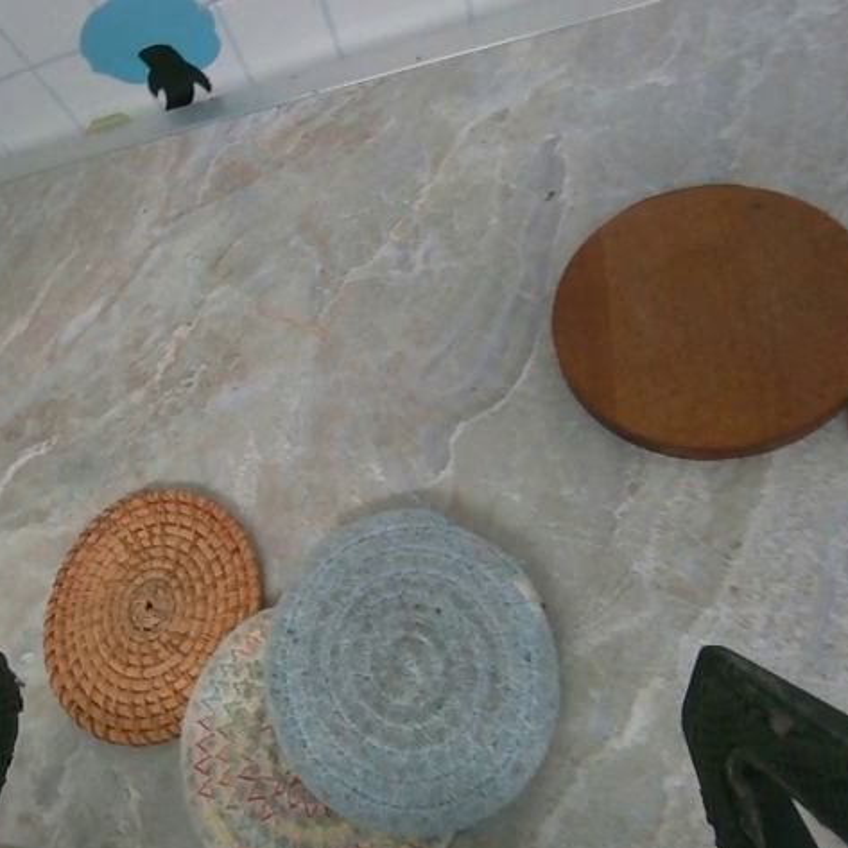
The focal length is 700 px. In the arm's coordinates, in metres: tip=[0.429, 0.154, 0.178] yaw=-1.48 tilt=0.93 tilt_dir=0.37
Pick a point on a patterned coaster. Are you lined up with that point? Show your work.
Patterned coaster: at (232, 770)
Spot straight below the gripper: (517, 721)
Gap right in the image ≈ -0.106 m
Gap up in the image ≈ -0.015 m
Image right, in the arm's axes = (cos(yaw), sin(yaw)) = (cos(-1.48), sin(-1.48)) = (0.091, -0.996)
Image up, in the arm's axes = (-sin(yaw), cos(yaw)) = (0.996, 0.091)
Move = gap right × image right + gap up × image up = -0.106 × (0.091, -0.996) + (-0.015) × (0.996, 0.091) = (-0.025, 0.104) m
Goal = tip + move = (0.429, 0.154) + (-0.025, 0.104) = (0.404, 0.258) m
Distance to move = √((-0.025)² + 0.104²) = 0.107 m
Lined up (within 0.02 m)? 0.107 ≥ 0.02, so no
